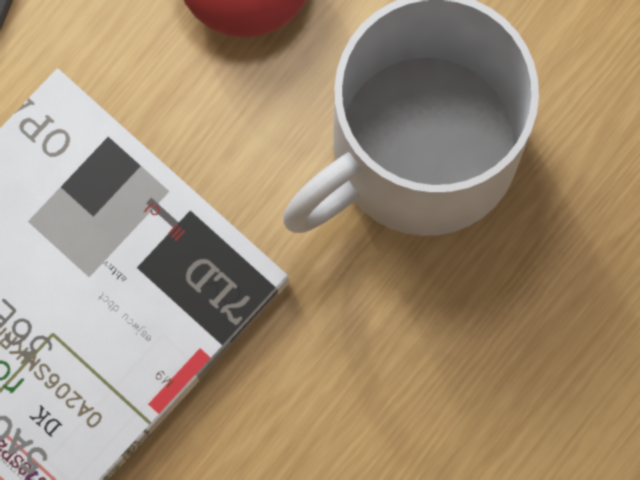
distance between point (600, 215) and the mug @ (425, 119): 9 centimetres
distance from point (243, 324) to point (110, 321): 6 centimetres
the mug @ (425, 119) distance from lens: 119 centimetres
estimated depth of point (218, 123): 119 centimetres
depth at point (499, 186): 113 centimetres
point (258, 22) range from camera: 116 centimetres
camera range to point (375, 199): 114 centimetres
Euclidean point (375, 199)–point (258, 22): 10 centimetres
